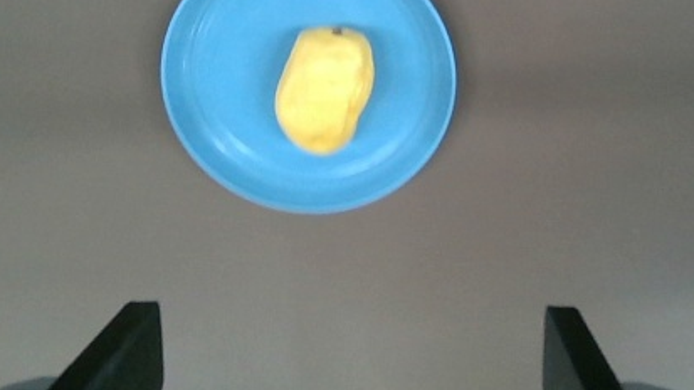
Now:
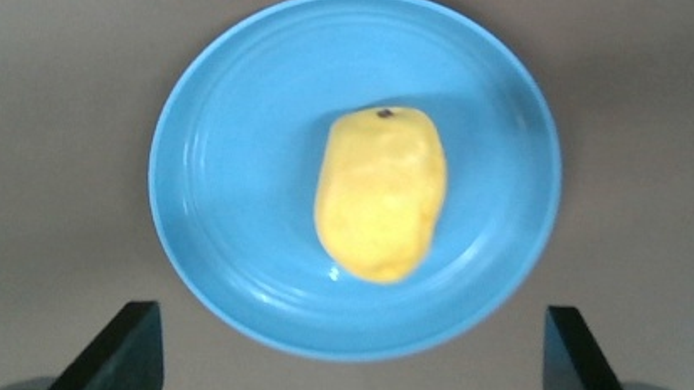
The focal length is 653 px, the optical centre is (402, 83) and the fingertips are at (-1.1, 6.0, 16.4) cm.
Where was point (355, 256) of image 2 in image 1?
[298, 126]
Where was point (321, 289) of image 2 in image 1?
[271, 151]
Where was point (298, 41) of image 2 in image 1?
out of view
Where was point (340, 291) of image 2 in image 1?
[284, 154]
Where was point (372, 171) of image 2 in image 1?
[320, 69]
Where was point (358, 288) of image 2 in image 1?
[297, 153]
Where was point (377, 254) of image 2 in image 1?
[314, 128]
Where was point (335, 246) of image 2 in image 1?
[285, 117]
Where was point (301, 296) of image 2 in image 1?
[256, 154]
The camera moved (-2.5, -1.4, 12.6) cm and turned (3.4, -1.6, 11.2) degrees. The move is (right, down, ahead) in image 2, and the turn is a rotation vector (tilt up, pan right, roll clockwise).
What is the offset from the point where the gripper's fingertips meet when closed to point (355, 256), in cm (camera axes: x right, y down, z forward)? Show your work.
In image 1: (298, 126)
Lens distortion: small
Corrected for the turn = (298, 126) rotated by (-3.4, 1.6, -11.2) degrees = (330, 182)
Parallax in y = 182 − 256 = -74 px
Pixels from centre = 182 − 83 = 99 px
Depth = (focal length × move down − pixels from centre × move ahead) ÷ parallax = (653 × (-1.4) − 99 × 12.6) ÷ (-74) = (-914.2 − 1247.4) ÷ (-74) = -2161.6 ÷ (-74) = 29.2 cm
Right of the camera = (x − centre x) × depth ÷ focal length = (355 − 402) × 29.2 ÷ 653 = -2.1 cm
Down from the camera = (y − centre y) × depth ÷ focal length = (256 − 83) × 29.2 ÷ 653 = 7.7 cm
Offset = (right, down, depth) − fingertips = (-2.1, 7.7, 29.2) − (-1.1, 6.0, 16.4) = (-1.0, 1.7, 12.8) cm
Between the fingers? no
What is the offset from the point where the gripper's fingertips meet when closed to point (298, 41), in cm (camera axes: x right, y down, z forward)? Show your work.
In image 1: out of view, so can't triangulate
Estimated depth ≈ 30.4 cm
Right of the camera = (x − centre x) × depth ÷ focal length = (298 − 402) × 30.4 ÷ 653 = -4.8 cm
Down from the camera = (y − centre y) × depth ÷ focal length = (41 − 83) × 30.4 ÷ 653 = -2.0 cm
Offset = (right, down, depth) − fingertips = (-4.8, -2.0, 30.4) − (-1.1, 6.0, 16.4) = (-3.7, -8.0, 14.0) cm
Between the fingers? no
